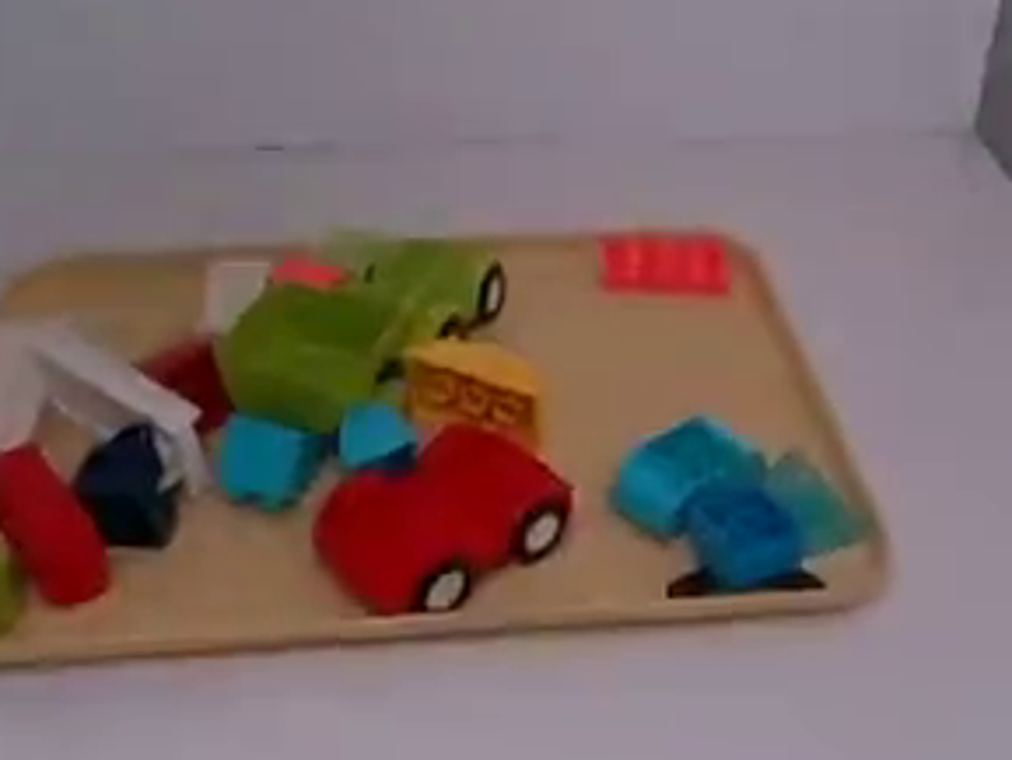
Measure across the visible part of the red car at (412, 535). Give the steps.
True span ≈ 9.1 cm
Endpoints: (340, 577), (541, 462)
Span in pixels = √((541 − 340)² + (577 − 462)²) = 232 px
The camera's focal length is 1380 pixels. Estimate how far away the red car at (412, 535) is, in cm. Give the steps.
Depth = focal length × true span / span in pixels = 1380 × 9.1 / 232 = 54.1 cm
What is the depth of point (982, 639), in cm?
51.1
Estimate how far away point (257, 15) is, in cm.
78.3
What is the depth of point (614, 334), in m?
0.67
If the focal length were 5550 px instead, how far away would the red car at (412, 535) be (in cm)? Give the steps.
Depth = focal length × true span / span in pixels = 5550 × 9.1 / 232 = 217.7 cm
